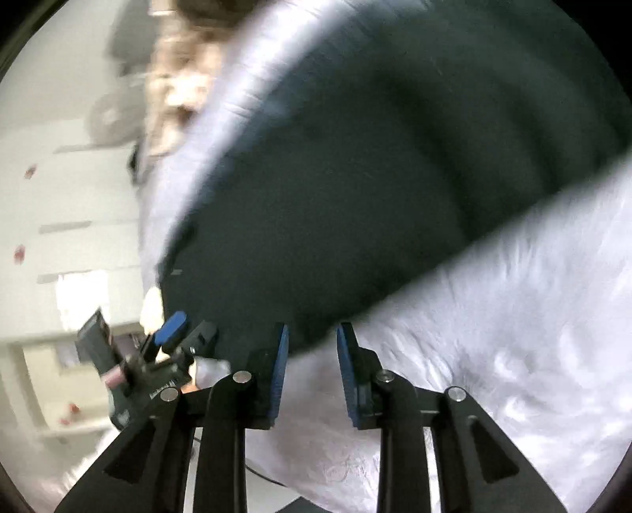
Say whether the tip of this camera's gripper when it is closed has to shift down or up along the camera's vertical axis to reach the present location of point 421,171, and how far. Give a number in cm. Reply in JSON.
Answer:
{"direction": "up", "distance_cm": 9.0}

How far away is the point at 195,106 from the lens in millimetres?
298

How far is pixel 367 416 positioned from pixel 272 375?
3.9cm

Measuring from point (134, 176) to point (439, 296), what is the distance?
2.282 meters

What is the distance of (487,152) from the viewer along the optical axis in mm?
85

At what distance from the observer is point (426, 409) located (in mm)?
69

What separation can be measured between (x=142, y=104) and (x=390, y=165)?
7.166 feet

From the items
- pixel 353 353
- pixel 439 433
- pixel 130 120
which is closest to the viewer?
pixel 439 433

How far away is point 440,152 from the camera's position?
104mm

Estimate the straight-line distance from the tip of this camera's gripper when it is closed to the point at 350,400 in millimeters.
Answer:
52

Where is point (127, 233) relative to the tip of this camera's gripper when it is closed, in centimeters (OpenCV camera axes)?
(-147.7, -32.9, 140.0)

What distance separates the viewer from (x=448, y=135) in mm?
99

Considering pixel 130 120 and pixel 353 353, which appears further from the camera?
pixel 130 120

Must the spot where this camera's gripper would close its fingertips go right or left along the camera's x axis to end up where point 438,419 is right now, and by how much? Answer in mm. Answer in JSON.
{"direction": "right", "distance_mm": 45}

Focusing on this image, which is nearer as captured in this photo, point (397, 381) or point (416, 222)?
point (397, 381)

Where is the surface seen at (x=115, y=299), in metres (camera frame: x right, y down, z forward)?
(-1.512, 0.231, 1.420)

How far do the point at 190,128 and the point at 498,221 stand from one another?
460 millimetres

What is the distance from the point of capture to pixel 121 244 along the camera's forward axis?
1485 millimetres

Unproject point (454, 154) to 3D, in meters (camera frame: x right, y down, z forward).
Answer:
(0.073, -0.059, 0.099)

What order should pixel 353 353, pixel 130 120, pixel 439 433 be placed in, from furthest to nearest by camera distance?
1. pixel 130 120
2. pixel 353 353
3. pixel 439 433

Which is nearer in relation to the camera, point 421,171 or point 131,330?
point 421,171

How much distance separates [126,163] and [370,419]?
234.9 cm

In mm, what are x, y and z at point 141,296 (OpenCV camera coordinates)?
(-1350, 212, 1583)

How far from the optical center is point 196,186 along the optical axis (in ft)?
1.022

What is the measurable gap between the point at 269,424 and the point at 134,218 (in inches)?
83.74

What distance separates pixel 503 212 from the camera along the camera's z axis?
0.278 ft

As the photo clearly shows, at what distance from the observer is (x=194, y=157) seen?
32.5 centimetres
